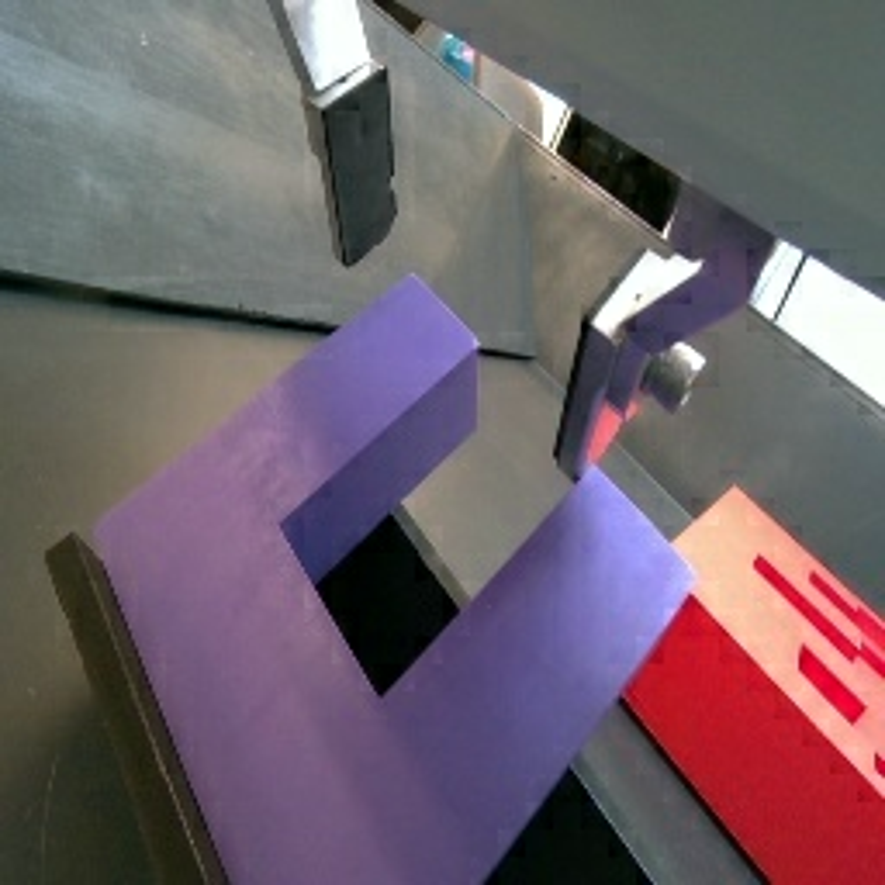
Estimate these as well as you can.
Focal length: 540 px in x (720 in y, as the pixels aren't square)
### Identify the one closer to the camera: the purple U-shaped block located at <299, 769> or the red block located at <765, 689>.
the purple U-shaped block

